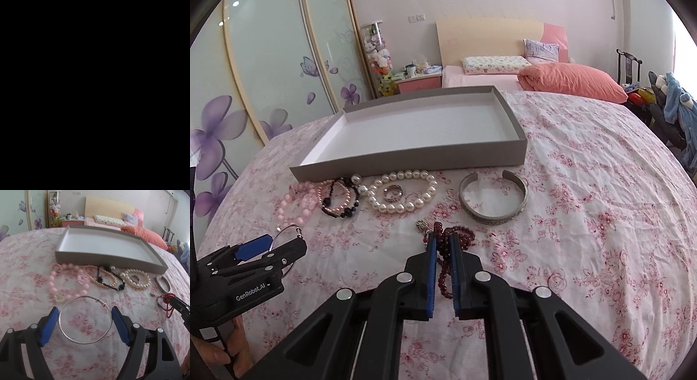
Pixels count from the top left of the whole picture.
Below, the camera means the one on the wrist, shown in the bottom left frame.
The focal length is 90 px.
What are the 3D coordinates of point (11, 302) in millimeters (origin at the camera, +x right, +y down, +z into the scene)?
(-148, 32, 108)

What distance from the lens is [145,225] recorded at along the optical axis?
1839 mm

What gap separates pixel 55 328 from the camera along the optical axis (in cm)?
10.6

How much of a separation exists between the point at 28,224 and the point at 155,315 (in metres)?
1.669

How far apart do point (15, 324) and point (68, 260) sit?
0.156 meters

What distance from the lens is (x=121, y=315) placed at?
0.092 m

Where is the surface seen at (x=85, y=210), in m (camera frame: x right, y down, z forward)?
(-0.149, -1.614, 1.469)

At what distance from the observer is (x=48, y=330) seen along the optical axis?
7.1cm

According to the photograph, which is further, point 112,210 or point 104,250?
point 112,210

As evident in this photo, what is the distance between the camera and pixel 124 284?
17.1cm

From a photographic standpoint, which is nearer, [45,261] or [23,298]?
[23,298]

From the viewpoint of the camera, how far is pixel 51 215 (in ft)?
4.386

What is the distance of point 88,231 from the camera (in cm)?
30.2

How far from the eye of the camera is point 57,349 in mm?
89

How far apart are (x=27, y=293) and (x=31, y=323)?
0.056m

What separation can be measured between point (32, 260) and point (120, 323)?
0.748 feet

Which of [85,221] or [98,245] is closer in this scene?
[98,245]
